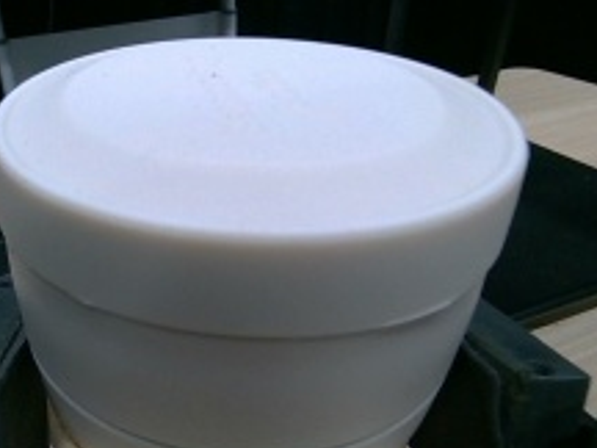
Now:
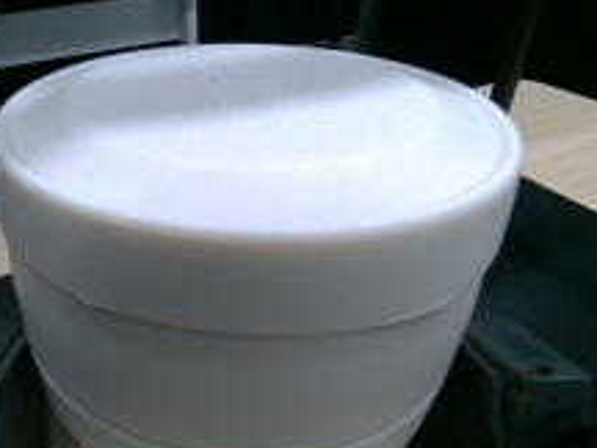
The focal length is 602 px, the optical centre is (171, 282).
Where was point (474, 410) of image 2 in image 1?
on the gripper
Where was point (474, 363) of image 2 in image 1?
on the gripper
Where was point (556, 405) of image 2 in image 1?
on the gripper
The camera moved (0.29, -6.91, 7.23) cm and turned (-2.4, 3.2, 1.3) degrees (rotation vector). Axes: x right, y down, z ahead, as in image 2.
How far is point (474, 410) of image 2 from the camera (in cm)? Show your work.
Match in image 1: it moves with the camera, so can't triangulate
Estimated depth: about 7.5 cm
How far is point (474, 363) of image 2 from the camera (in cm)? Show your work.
Match in image 1: it moves with the camera, so can't triangulate
Estimated depth: about 7.4 cm
